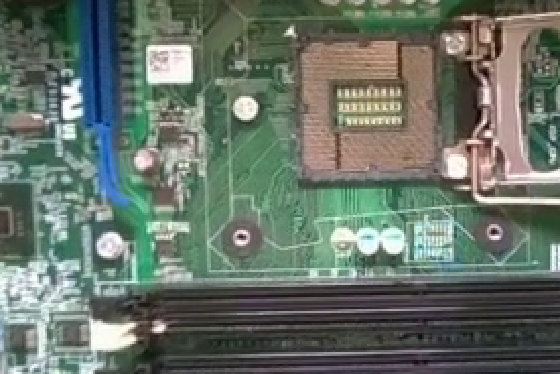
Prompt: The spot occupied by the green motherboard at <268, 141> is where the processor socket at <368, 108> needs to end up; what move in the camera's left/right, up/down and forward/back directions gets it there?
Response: Left 2.9 cm / down 0.9 cm / forward 0.1 cm.

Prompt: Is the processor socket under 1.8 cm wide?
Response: No.

